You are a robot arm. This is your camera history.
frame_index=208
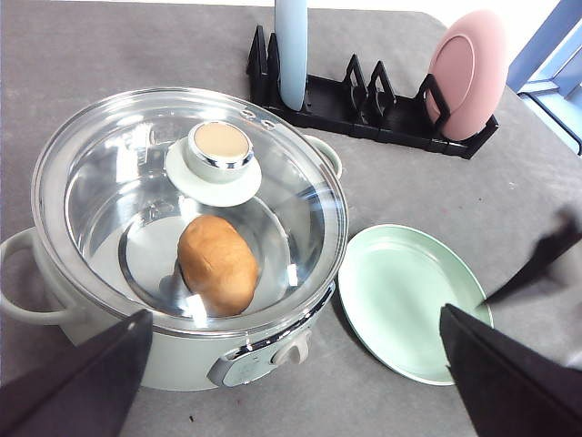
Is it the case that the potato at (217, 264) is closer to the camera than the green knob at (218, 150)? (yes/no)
No
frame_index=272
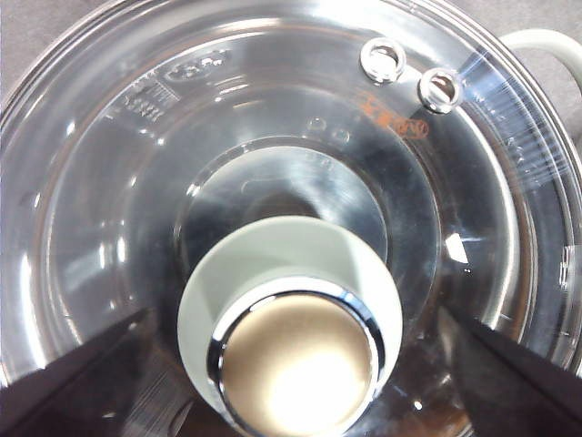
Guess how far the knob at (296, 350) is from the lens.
10.4cm
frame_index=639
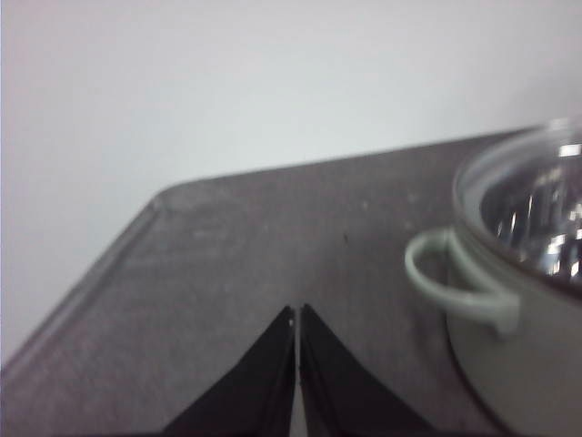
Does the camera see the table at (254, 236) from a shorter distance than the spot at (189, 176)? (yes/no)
Yes
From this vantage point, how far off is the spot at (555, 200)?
32.8cm
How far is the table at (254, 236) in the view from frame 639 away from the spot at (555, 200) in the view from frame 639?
35.7cm
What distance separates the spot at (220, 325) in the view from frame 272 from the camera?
10.3cm
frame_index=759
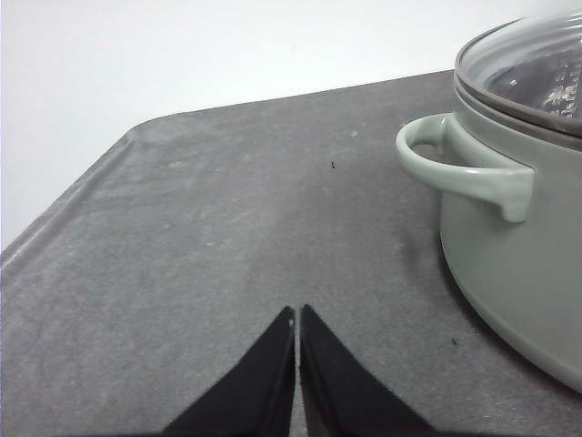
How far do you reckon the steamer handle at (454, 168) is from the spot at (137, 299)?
27.2cm
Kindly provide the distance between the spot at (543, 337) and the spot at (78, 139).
81.7cm
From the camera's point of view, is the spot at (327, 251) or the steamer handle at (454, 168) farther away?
The spot at (327, 251)
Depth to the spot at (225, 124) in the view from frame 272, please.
22.3cm
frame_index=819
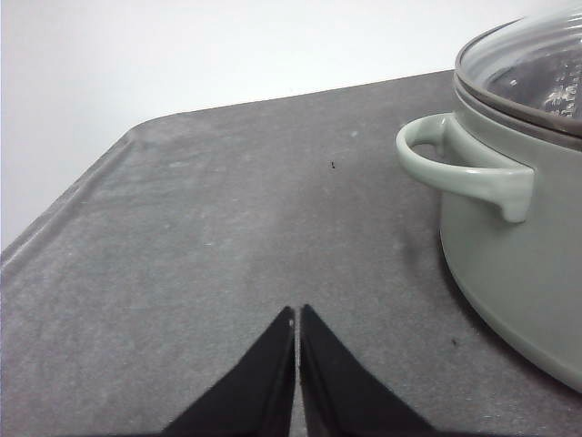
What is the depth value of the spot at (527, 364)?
23.2cm
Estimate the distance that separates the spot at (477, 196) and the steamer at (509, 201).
1.2cm
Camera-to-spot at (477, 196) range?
17.0cm
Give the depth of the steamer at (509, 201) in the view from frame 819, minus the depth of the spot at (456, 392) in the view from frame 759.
-5.8cm
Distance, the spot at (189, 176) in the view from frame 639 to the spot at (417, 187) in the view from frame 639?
43.3cm
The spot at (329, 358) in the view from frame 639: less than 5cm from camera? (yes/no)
No
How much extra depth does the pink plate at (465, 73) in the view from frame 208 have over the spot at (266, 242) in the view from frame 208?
18.3cm
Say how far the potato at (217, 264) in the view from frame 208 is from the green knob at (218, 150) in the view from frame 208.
9.9cm
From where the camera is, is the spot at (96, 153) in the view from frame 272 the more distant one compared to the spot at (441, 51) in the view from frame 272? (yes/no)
Yes
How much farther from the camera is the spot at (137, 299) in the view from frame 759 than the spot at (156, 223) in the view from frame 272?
9.7cm
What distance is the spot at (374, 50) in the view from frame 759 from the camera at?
67.8cm
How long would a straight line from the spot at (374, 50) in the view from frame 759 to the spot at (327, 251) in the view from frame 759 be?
45.8cm
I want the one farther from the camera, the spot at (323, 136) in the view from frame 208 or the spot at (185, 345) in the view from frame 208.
The spot at (323, 136) in the view from frame 208
